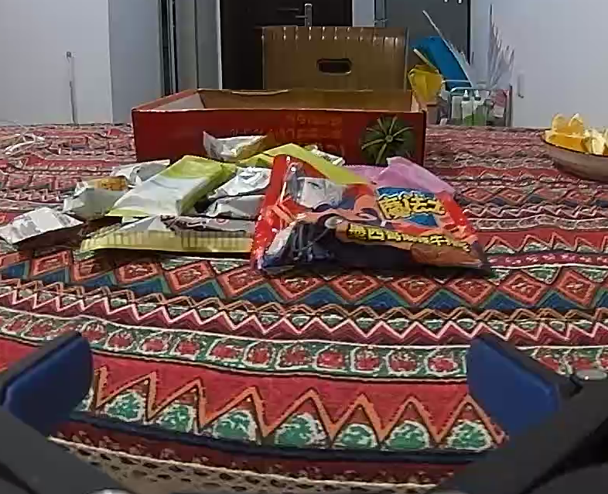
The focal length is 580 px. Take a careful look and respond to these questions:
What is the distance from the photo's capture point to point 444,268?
0.371 metres

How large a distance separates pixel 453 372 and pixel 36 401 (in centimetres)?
20.6

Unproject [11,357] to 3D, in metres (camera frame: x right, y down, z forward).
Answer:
(-0.147, 0.058, 0.262)

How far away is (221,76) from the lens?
4986 mm

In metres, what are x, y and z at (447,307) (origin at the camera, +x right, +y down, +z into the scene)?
(0.082, 0.035, 0.322)

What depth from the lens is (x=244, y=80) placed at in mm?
4978

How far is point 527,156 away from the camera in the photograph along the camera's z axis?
2.253 feet

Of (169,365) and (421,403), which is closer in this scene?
(421,403)

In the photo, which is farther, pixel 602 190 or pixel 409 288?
pixel 602 190

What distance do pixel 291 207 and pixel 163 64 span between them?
12.364 ft

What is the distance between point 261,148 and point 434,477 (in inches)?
16.80

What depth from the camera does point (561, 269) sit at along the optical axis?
36.0 centimetres

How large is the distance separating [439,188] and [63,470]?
44.6 centimetres

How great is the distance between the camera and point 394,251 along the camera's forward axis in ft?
1.192

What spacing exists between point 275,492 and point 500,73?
2455 millimetres

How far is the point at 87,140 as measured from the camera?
827 mm

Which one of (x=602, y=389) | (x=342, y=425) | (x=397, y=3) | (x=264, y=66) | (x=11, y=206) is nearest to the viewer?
(x=602, y=389)

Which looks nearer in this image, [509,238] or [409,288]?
[409,288]

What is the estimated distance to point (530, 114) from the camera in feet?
6.194

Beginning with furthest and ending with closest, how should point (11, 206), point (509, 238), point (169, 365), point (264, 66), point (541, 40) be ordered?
1. point (541, 40)
2. point (264, 66)
3. point (11, 206)
4. point (509, 238)
5. point (169, 365)

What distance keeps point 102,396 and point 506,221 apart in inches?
13.73

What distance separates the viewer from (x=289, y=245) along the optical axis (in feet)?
1.178

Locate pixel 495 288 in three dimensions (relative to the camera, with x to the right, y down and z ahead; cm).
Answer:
(11.8, 2.7, 34.3)
